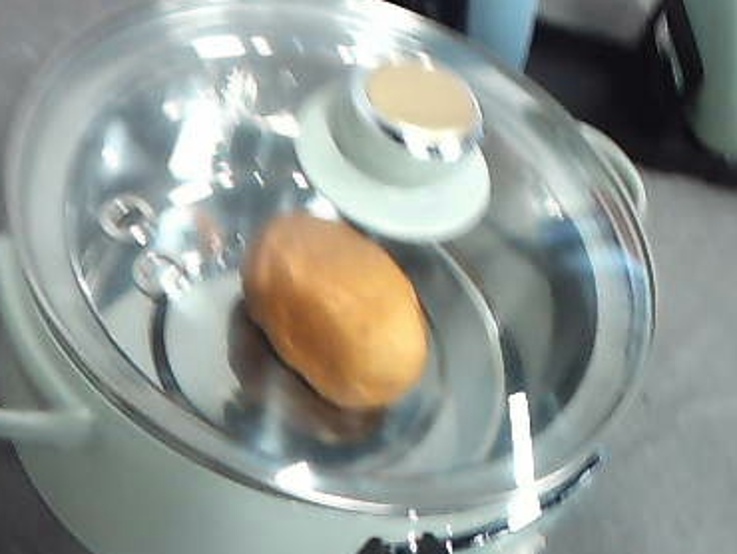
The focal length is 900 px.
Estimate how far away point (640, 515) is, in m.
0.479
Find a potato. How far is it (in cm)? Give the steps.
Pixel: (337, 309)
Edges: (261, 232), (413, 384)
Span in pixels = sqrt((413 - 261)^2 + (384 - 232)^2) = 215 px
True span ≈ 9.0 cm
Depth = focal length * true span / span in pixels = 900 * 9.0 / 215 = 37.7 cm
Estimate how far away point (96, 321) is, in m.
0.282
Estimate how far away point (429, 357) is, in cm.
44.1
